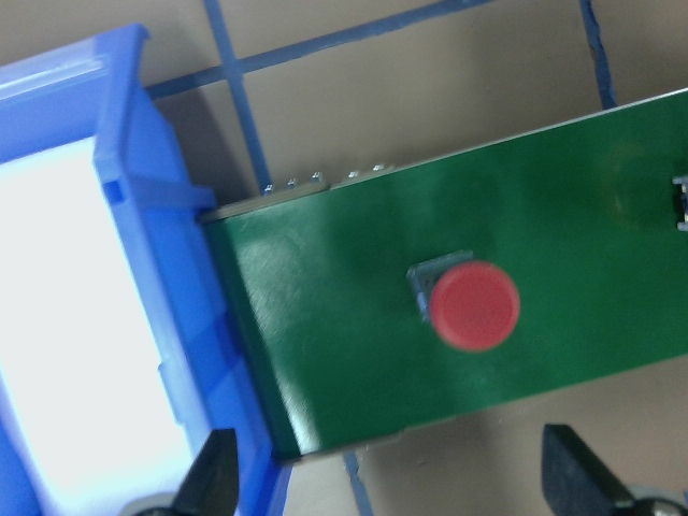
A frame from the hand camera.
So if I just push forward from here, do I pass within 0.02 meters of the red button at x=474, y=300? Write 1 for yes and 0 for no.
0
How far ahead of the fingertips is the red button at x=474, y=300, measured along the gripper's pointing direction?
Looks like 8.1 centimeters.
